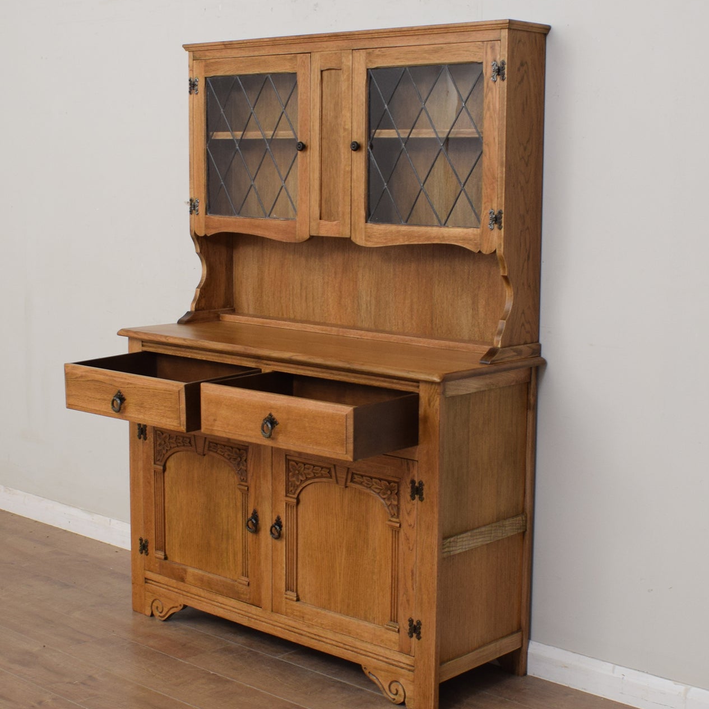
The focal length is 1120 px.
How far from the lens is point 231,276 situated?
12.3 ft

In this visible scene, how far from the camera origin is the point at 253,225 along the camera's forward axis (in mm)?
3411

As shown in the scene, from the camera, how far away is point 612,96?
287 centimetres

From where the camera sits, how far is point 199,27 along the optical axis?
12.6 ft

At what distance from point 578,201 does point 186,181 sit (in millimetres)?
1564

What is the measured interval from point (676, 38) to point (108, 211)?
2.29m

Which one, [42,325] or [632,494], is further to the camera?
[42,325]

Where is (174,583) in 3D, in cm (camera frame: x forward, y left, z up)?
(350, 56, -72)

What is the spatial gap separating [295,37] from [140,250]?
1.26 m

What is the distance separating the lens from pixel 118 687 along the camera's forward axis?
9.94ft

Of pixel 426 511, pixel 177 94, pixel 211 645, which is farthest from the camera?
pixel 177 94

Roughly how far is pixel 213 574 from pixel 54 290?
1635 millimetres

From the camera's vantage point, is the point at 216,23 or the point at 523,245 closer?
the point at 523,245

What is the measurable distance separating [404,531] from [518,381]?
1.69ft

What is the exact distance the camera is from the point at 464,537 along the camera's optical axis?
9.58 ft

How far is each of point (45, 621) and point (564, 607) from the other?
161cm

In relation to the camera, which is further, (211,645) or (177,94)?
(177,94)

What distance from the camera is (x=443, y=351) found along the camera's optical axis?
3.14 meters

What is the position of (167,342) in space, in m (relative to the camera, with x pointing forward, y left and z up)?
(3.40, 0.57, 0.04)

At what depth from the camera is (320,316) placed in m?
3.54

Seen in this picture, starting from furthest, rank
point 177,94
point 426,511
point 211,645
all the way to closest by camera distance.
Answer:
1. point 177,94
2. point 211,645
3. point 426,511

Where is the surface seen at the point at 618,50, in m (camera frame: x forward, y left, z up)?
(2.85, -0.67, 0.77)

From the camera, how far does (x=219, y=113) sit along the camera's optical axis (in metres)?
3.45
